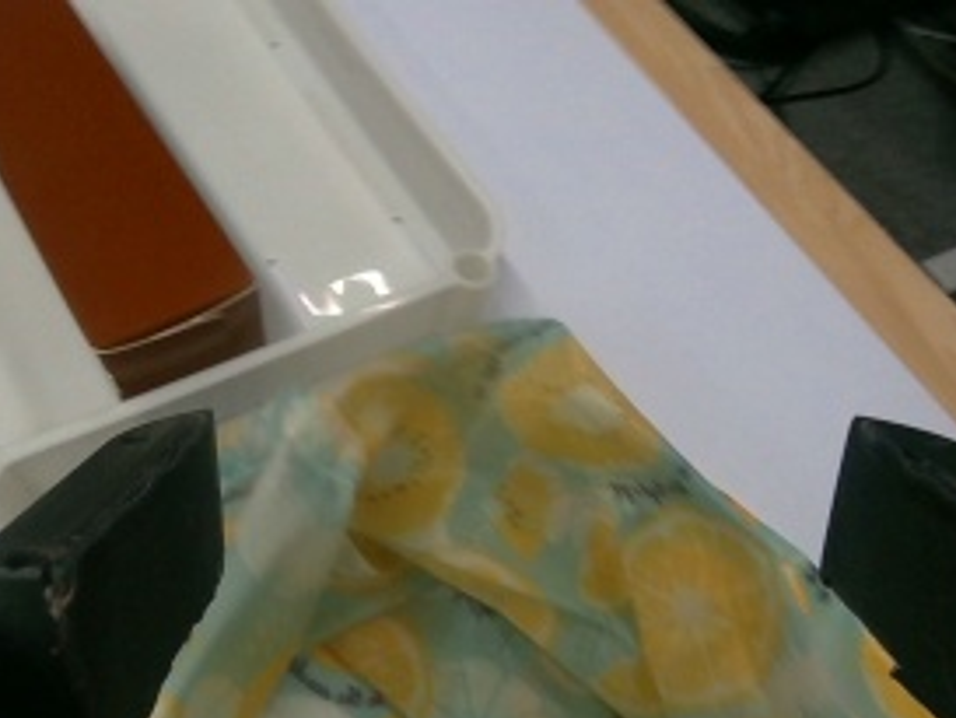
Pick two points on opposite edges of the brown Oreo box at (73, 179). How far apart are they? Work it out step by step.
Physical span ≈ 4.5 cm
Opposite edges: (19, 208), (155, 136)
Span in pixels = sqrt((155 - 19)^2 + (208 - 136)^2) = 154 px
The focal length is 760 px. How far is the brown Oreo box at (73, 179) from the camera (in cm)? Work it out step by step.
Distance = focal length * physical span / span in pixels = 760 * 4.5 / 154 = 22.2 cm
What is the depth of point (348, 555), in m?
0.232
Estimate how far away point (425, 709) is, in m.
0.222
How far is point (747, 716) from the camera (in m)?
0.184
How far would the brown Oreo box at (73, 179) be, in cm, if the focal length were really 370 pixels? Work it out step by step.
Distance = focal length * physical span / span in pixels = 370 * 4.5 / 154 = 10.8 cm
